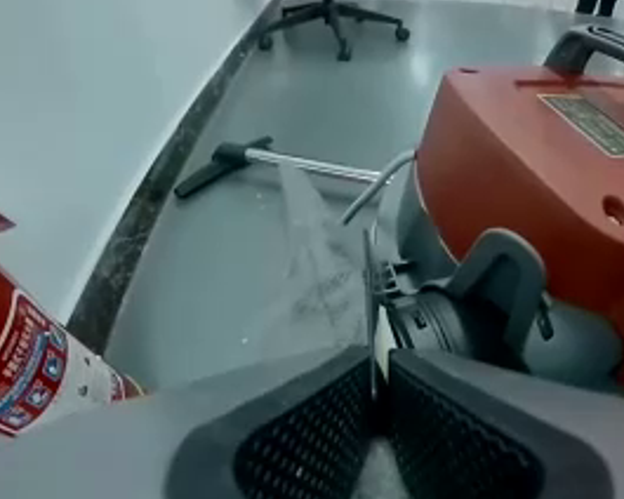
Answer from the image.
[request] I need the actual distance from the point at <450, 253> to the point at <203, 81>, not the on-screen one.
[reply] approx. 100.1 centimeters
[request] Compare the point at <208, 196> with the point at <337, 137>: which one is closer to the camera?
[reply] the point at <208, 196>
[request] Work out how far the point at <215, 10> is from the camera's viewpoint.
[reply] approx. 98.0 centimeters
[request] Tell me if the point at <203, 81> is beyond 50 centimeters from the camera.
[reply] yes
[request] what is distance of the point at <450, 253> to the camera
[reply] approx. 16.8 centimeters
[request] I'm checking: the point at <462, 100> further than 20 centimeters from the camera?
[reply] no
